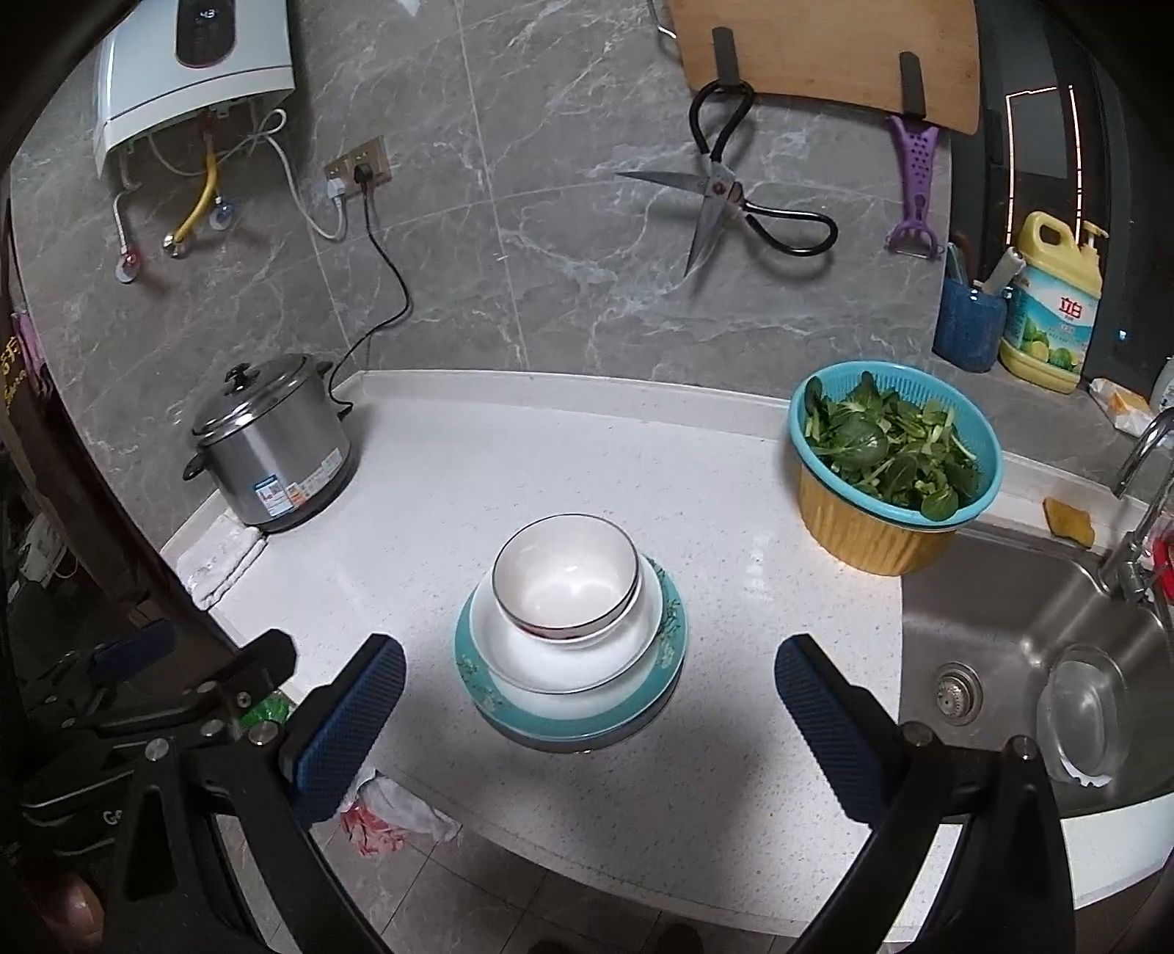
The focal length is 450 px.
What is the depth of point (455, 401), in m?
0.825
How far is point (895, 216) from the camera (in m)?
0.343
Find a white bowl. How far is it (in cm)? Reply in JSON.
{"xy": [564, 574], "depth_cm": 40.4}
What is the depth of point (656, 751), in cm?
33.0
